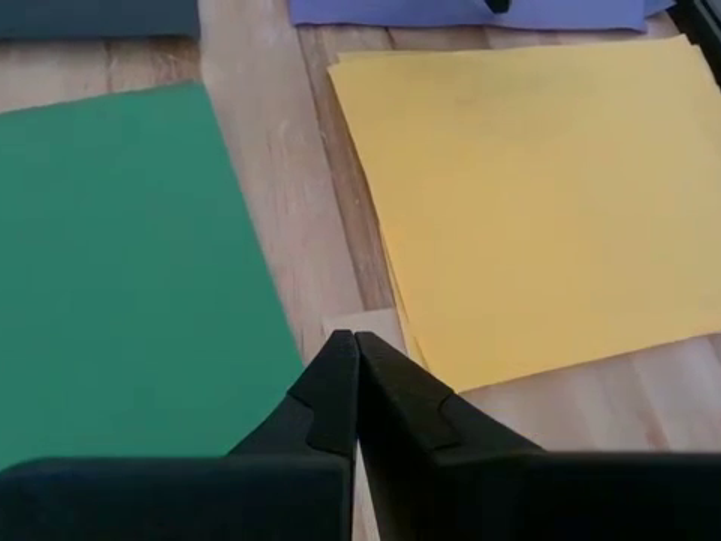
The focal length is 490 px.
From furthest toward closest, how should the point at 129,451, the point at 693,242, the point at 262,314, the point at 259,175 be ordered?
the point at 693,242, the point at 259,175, the point at 262,314, the point at 129,451

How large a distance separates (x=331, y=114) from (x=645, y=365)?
0.244 m

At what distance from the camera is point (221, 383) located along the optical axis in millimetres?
237

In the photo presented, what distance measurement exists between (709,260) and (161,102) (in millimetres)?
369

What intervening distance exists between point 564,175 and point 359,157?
0.141 metres

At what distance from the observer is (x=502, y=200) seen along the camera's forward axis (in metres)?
0.324

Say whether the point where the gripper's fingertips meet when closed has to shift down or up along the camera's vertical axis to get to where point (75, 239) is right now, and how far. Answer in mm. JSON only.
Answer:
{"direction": "up", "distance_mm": 36}

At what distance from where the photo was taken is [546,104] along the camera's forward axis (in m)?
0.370

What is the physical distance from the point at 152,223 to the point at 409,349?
0.517 ft

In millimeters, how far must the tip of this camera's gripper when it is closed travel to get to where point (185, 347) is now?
159

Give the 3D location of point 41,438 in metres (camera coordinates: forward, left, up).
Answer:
(0.208, 0.145, -0.076)

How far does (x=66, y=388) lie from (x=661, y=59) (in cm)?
48.9

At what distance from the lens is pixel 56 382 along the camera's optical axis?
0.219 meters

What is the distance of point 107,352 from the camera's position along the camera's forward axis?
0.230 metres

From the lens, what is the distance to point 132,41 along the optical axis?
31.3cm

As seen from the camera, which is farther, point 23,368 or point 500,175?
point 500,175

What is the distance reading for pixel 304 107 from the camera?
32.2 centimetres

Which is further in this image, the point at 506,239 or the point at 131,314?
the point at 506,239

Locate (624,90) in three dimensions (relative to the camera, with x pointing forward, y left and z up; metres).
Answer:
(0.395, -0.201, 0.138)

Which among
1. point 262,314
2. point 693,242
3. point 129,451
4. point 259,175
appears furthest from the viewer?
point 693,242

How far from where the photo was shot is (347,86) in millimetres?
337

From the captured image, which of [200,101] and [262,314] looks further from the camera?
[200,101]

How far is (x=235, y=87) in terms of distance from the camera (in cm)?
31.6

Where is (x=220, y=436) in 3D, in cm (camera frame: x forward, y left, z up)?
(22.7, 6.7, -7.9)

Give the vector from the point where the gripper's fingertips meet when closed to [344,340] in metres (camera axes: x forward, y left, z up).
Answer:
(-0.009, 0.003, 0.005)

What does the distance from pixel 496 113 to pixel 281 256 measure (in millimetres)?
192

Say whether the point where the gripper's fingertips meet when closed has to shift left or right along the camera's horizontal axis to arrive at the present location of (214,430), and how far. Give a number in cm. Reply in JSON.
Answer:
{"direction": "left", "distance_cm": 7.0}
